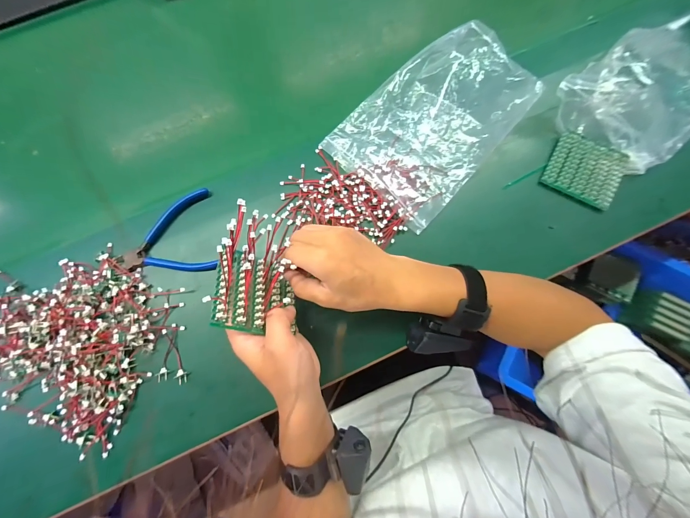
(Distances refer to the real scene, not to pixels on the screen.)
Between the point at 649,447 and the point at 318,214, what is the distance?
1.176 feet

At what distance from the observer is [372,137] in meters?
0.39

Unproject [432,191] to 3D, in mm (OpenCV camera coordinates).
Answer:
(113, -88, 377)

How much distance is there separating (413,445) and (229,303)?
333 millimetres

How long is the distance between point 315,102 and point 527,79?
19.50 inches

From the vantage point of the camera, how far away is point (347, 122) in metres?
0.40

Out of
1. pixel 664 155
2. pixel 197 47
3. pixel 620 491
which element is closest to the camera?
pixel 620 491

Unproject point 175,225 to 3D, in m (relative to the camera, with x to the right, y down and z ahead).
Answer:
(-0.222, -0.044, 0.381)

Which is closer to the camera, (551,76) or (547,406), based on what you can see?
(547,406)

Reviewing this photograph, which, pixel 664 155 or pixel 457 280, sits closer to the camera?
pixel 457 280

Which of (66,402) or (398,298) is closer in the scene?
(398,298)

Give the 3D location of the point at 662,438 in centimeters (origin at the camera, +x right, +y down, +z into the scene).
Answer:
(23.1, 13.1, 21.2)

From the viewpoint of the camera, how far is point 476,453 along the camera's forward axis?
1.023ft

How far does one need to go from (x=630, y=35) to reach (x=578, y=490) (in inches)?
21.97

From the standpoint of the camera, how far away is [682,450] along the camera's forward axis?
206 millimetres

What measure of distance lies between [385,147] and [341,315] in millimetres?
227

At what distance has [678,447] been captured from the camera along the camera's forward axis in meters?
0.21

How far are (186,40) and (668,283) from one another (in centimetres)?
121.1

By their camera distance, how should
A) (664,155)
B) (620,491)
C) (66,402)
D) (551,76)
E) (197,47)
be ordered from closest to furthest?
(620,491) → (66,402) → (664,155) → (551,76) → (197,47)

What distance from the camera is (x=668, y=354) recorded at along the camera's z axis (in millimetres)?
724

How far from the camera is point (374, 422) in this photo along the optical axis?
0.44 m

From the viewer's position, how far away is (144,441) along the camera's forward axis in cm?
33.7

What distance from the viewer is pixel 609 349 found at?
0.895ft
